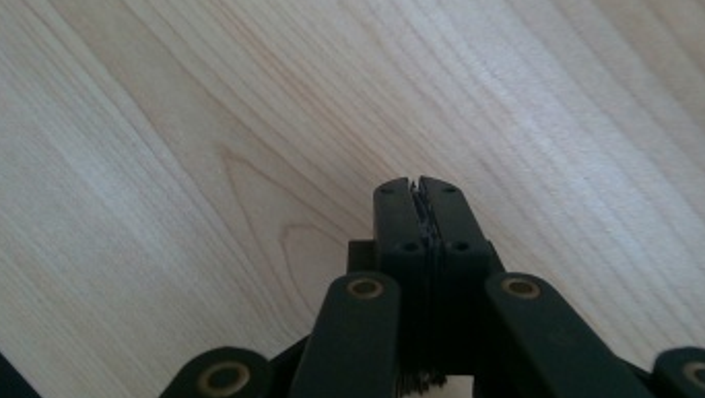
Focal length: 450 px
- far object the spot at pixel column 93, row 271 vs the spot at pixel column 670, row 163: the spot at pixel column 93, row 271
- lens-to-spot at pixel column 594, row 283 distance: 13.0 centimetres
- depth at the spot at pixel column 180, row 260: 14.3 centimetres
- depth reading for the spot at pixel column 149, row 73: 13.8 centimetres
- camera-to-spot at pixel column 559, row 203 distance: 12.9 centimetres
- the spot at pixel column 102, row 1 z distance from camera: 13.8 centimetres
